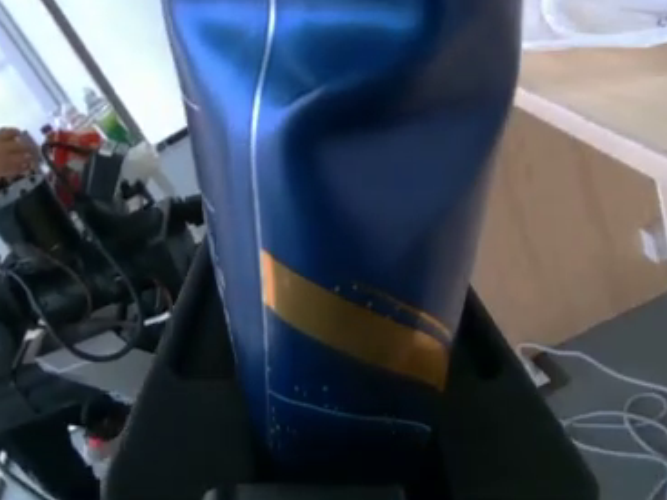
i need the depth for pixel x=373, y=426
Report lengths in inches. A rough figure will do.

about 3 inches

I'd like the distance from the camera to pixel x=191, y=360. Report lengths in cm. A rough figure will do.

about 8 centimetres

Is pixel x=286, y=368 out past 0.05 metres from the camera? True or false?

true

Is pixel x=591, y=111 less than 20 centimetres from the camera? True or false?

false

